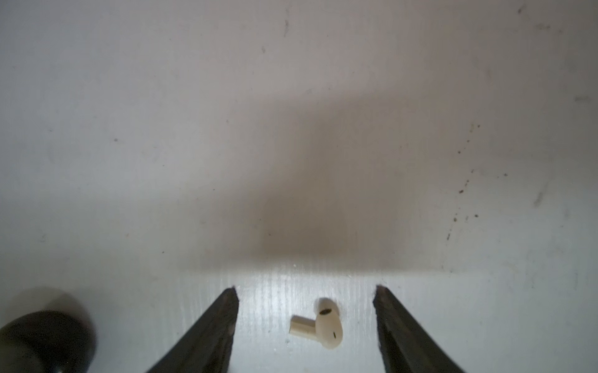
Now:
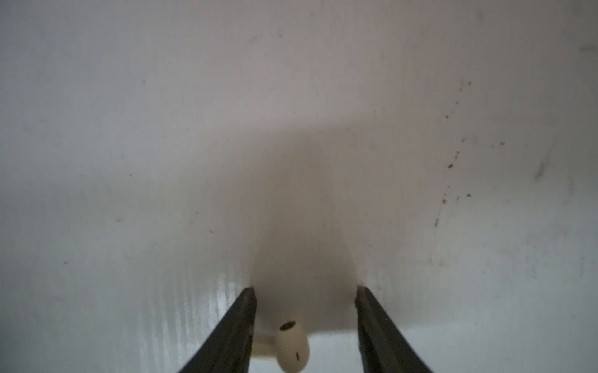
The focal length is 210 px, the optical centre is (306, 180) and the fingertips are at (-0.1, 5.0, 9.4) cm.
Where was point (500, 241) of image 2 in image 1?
[503, 255]
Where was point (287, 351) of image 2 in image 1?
[326, 330]
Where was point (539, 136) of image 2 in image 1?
[538, 170]
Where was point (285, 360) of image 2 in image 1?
[325, 337]
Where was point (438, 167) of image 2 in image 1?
[451, 192]
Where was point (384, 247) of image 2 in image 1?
[404, 255]
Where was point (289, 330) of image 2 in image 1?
[327, 315]
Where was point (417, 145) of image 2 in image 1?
[433, 174]
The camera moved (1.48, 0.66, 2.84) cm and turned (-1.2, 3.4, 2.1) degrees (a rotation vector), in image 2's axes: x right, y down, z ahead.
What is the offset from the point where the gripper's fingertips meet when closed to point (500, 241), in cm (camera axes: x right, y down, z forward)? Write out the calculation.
Same point in image 1: (503, 255)
Lens distortion: small
Without the rotation = (503, 255) rotated by (1.2, -3.4, -2.1) degrees = (482, 240)
Shift in x = 482 - 500 = -18 px
Pixels from centre = 482 - 306 = 176 px
Depth = (focal length × move right - pixels from centre × move ahead) / shift = (210 × 1.48 - 176 × 2.84) / (-18) = (310.8 - 499.84) / (-18) = -189.04 / (-18) = 10.5 cm
Right of the camera = (x - centre x) × depth / focal length = (500 - 306) × 10.5 / 210 = 9.7 cm
Down from the camera = (y - centre y) × depth / focal length = (241 - 180) × 10.5 / 210 = 3.0 cm
From the fingertips = (right, down, depth) - fingertips = (9.7, 3.0, 10.5) - (-0.1, 5.0, 9.4) = (9.8, -2.0, 1.1) cm
Between the fingers? no
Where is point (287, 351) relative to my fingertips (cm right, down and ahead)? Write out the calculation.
Same point in image 1: (326, 330)
Lens distortion: small
Without the rotation = (326, 330) rotated by (1.2, -3.4, -2.1) degrees = (319, 322)
Shift in x = 319 - 287 = 32 px
Pixels from centre = 319 - 306 = 13 px
Depth = (focal length × move right - pixels from centre × move ahead) / shift = (210 × 1.48 - 13 × 2.84) / 32 = (310.8 - 36.92) / 32 = 273.88 / 32 = 8.6 cm
Right of the camera ≈ -0.8 cm
Down from the camera ≈ 6.5 cm
From the fingertips = (right, down, depth) - fingertips = (-0.8, 6.5, 8.6) - (-0.1, 5.0, 9.4) = (-0.7, 1.5, -0.8) cm
Between the fingers? yes
